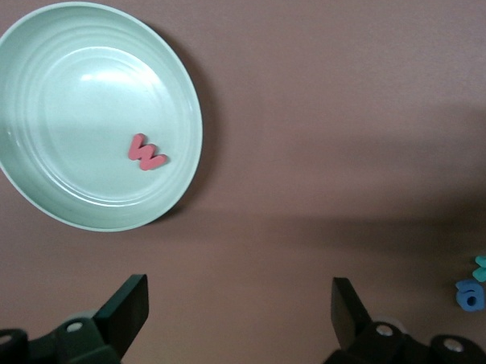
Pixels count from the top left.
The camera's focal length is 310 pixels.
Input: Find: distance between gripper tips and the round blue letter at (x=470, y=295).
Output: 280 millimeters.
